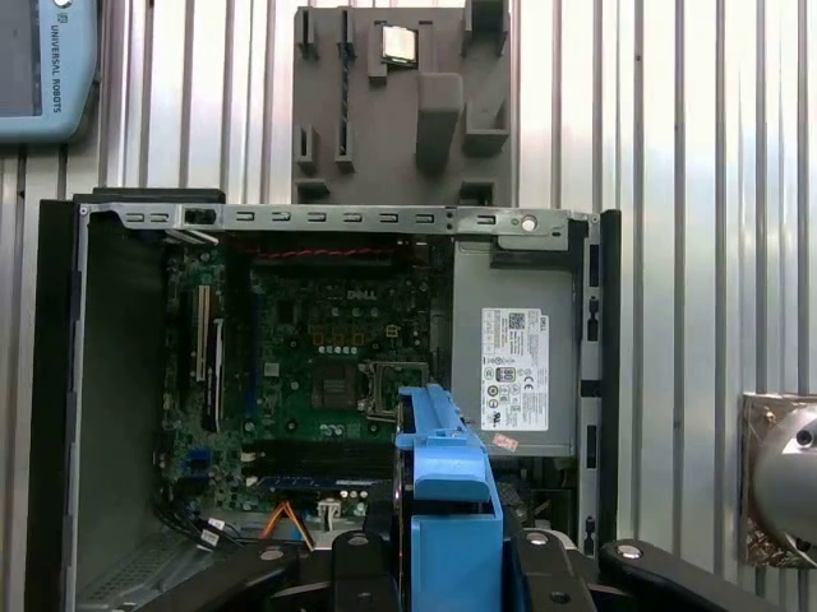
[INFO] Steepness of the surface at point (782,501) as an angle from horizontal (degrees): 78°
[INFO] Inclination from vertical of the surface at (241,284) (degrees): 1°
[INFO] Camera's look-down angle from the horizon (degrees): 88°
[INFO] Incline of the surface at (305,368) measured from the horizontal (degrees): 2°
